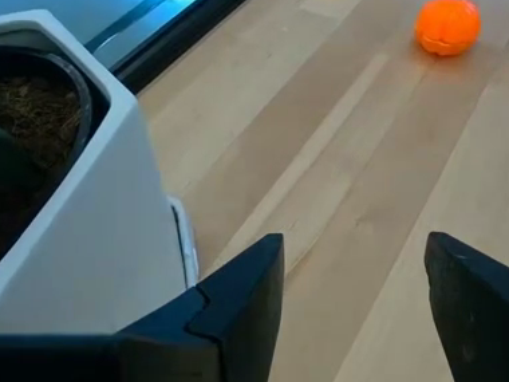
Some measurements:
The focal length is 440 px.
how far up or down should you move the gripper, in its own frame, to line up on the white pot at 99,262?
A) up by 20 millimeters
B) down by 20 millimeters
B

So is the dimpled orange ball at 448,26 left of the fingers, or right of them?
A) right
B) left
A

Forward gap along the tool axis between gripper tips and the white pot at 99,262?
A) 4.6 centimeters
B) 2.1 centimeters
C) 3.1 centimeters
C

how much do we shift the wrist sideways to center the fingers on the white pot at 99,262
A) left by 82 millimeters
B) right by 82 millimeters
A

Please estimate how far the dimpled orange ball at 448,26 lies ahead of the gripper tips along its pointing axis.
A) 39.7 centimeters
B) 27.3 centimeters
B

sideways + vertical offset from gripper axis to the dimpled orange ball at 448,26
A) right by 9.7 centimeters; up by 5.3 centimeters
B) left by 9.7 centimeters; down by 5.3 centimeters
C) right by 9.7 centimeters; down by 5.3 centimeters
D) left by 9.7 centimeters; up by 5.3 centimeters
A

